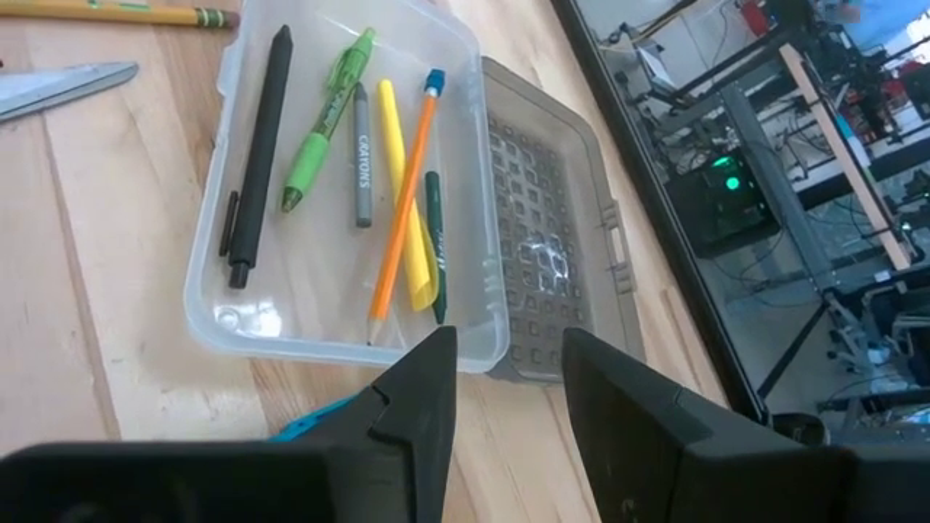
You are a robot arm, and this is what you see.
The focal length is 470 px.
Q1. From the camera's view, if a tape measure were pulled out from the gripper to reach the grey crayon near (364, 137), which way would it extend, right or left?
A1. left

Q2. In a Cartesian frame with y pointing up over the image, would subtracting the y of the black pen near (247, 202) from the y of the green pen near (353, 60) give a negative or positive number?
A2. positive

